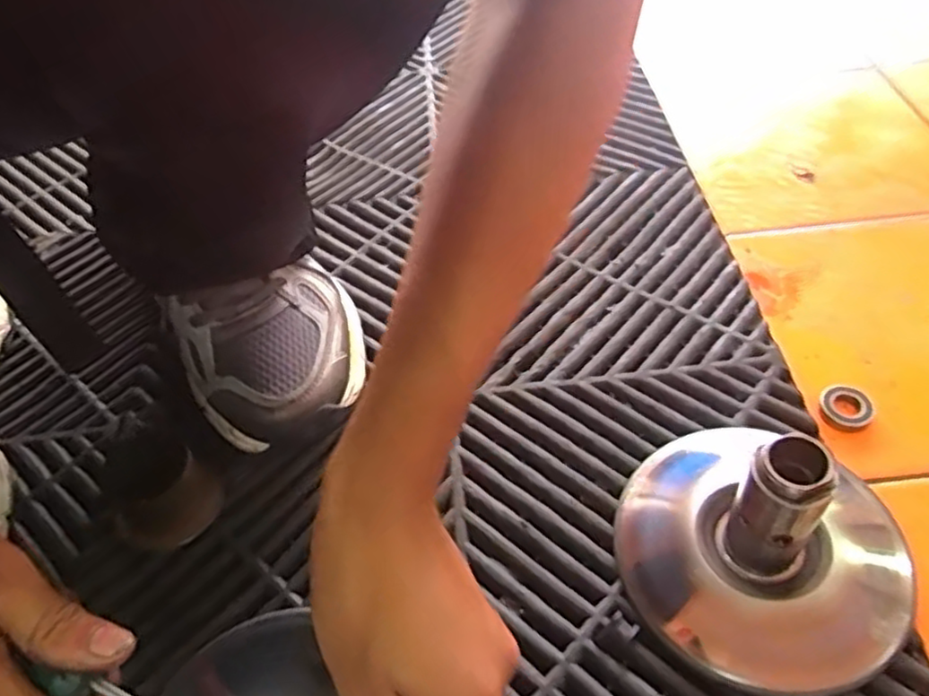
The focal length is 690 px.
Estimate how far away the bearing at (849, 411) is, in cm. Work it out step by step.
Endpoints: (819, 407), (873, 407)
Real span ≈ 3.1 cm
Apparent span = 873 − 819 = 54 px
Depth = focal length × real span / apparent span = 690 × 3.1 / 54 = 39.6 cm
